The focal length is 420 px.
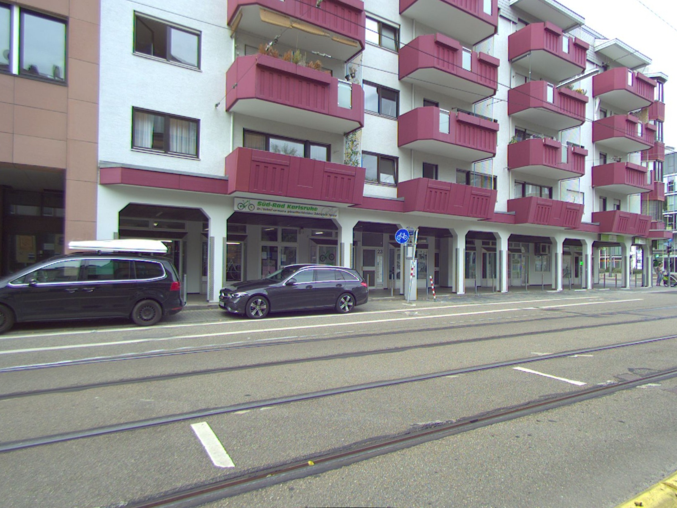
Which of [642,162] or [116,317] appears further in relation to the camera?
[642,162]

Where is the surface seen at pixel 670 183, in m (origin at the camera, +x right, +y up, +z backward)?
(57.49, 11.79, -70.16)

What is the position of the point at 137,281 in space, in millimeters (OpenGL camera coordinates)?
(-4921, -653, -10421)

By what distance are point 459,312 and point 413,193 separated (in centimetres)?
595

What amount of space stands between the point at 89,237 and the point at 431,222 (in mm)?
13208

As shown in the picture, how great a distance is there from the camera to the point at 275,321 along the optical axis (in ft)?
34.1

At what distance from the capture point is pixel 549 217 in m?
21.4

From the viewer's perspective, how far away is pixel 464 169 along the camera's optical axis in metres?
20.1

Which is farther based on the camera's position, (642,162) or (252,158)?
(642,162)

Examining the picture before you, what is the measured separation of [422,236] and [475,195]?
6.11 meters

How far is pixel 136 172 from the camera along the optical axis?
12.2 metres

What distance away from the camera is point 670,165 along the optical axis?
70.0m

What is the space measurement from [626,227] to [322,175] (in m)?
22.1

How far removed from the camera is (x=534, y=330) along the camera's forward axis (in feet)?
29.4

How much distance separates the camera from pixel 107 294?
10098 mm

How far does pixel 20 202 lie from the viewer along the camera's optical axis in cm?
2089

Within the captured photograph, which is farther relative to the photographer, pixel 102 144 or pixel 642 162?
pixel 642 162

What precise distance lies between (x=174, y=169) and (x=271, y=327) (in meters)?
6.35

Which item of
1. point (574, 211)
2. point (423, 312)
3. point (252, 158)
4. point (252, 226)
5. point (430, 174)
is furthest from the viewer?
point (574, 211)

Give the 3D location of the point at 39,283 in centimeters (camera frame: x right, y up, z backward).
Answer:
(-658, -63, -944)

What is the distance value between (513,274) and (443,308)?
16.7 metres

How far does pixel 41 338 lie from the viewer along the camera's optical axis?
8114 millimetres

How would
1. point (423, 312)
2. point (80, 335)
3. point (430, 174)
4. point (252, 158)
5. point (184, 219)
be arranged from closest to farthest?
point (80, 335) < point (423, 312) < point (252, 158) < point (184, 219) < point (430, 174)
